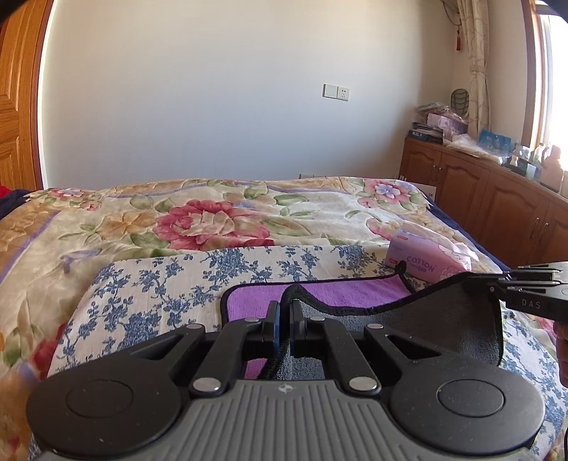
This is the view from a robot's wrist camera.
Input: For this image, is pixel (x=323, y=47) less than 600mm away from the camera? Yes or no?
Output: No
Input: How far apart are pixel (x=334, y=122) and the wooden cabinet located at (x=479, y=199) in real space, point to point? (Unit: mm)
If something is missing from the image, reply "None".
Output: 971
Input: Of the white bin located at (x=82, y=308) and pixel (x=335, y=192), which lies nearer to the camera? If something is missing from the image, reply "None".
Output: None
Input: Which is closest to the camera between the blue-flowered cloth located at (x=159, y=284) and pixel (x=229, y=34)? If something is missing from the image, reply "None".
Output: blue-flowered cloth located at (x=159, y=284)
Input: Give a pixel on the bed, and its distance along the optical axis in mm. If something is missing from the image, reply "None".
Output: (x=106, y=227), 513mm
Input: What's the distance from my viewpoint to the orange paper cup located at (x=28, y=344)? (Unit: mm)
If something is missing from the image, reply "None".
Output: None
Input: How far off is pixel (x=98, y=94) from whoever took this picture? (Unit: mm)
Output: 1050
